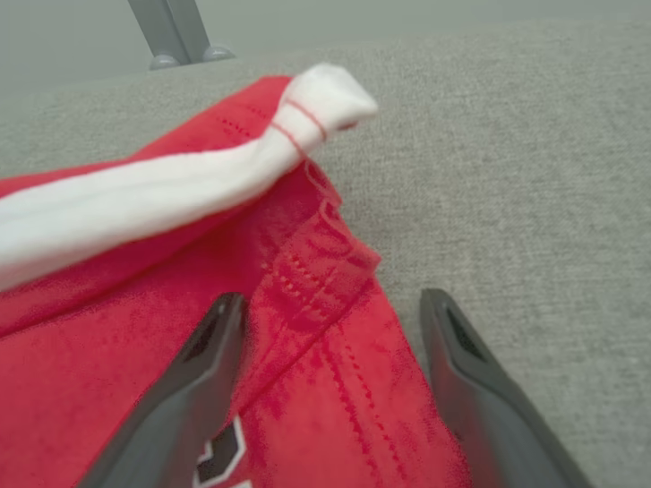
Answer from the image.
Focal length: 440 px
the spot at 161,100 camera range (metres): 0.20
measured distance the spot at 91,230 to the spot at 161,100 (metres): 0.13
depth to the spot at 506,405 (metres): 0.07
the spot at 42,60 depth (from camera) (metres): 0.53
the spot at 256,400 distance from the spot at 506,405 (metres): 0.05
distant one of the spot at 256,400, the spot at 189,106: spot at 189,106
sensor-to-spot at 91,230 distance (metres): 0.09
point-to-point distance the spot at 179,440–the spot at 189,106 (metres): 0.16
